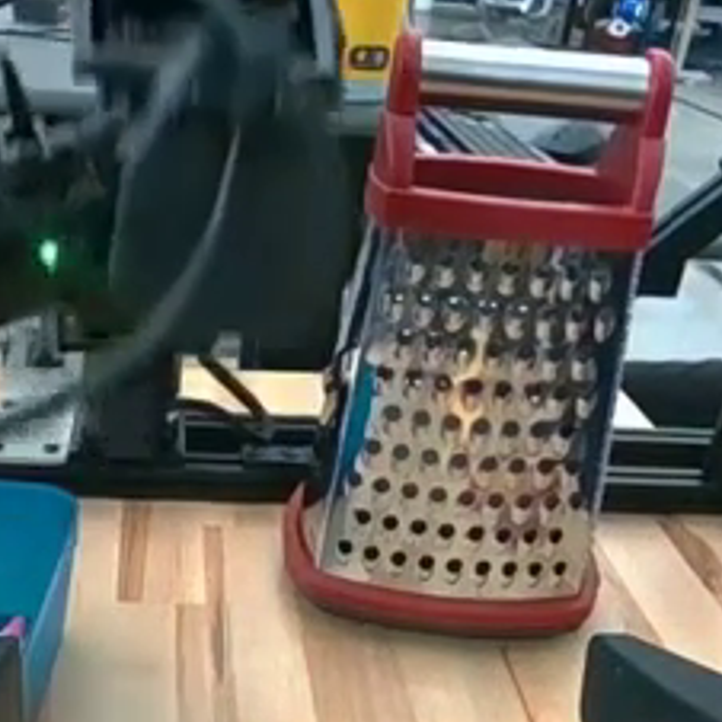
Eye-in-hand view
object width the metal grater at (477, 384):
120 millimeters.
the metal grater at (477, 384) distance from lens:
442 millimeters.
